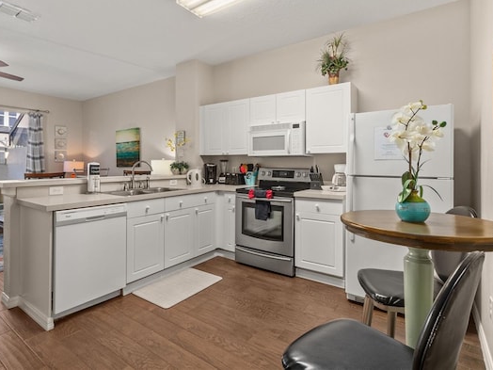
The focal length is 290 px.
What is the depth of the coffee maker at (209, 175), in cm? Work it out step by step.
Edges: (210, 163), (210, 184)
Actual size ≈ 33.4 cm
Size in the image = 184 − 163 = 21 px
Distance from the camera = focal length × actual size ÷ size in the image = 290 × 33.4 ÷ 21 = 461.2 cm
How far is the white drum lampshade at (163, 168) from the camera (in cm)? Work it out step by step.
Edges: (150, 161), (173, 161)
Actual size ≈ 39.1 cm
Size in the image = 173 − 150 = 23 px
Distance from the camera = focal length × actual size ÷ size in the image = 290 × 39.1 ÷ 23 = 493.0 cm
